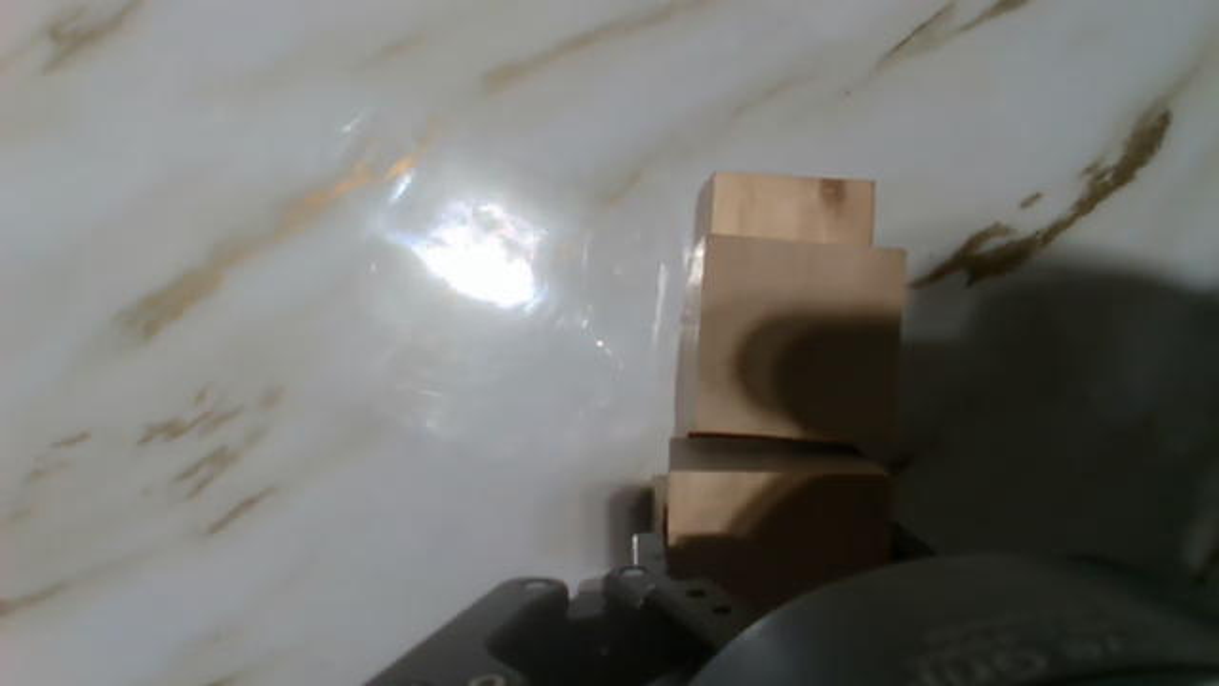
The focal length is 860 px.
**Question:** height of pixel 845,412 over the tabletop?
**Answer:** 10.0 cm

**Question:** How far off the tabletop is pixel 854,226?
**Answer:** 4.9 cm

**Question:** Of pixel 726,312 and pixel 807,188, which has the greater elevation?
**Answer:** pixel 726,312

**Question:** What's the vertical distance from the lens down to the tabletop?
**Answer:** 30.6 cm

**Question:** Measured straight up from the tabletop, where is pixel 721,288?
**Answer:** 10.1 cm

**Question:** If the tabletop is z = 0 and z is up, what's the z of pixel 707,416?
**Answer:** 10.3 cm

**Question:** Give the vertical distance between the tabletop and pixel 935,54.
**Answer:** 0.0 cm

